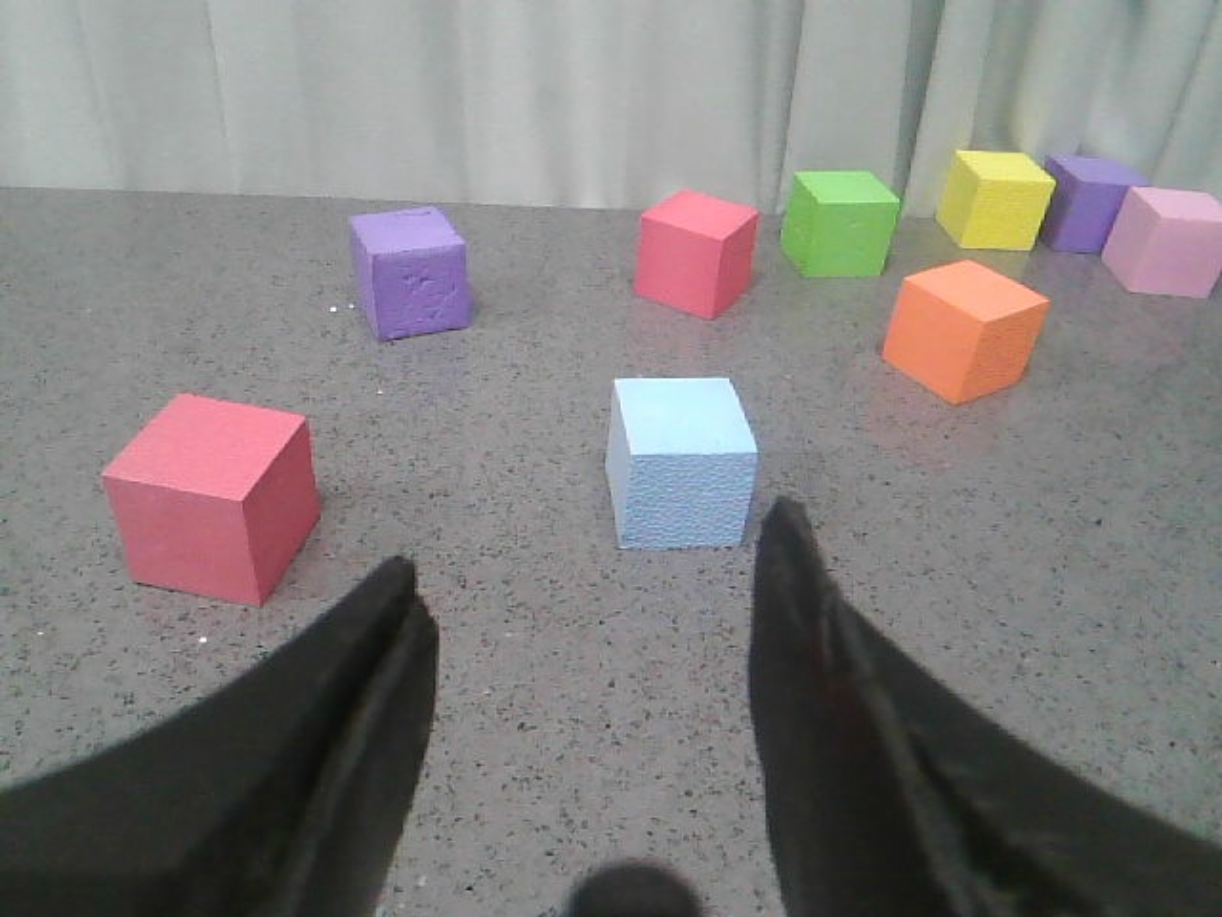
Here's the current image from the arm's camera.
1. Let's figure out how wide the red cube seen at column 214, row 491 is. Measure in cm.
9.2 centimetres
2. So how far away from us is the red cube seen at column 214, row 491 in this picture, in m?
0.368 metres
